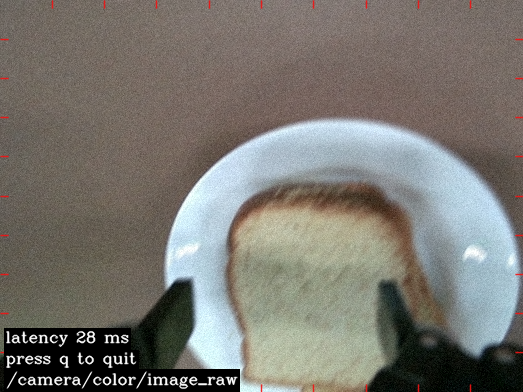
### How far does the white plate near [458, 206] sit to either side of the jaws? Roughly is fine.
10 centimeters to the right

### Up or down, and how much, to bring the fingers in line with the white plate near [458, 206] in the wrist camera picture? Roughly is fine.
2 centimeters up

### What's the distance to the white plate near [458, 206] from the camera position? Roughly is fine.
23 centimeters

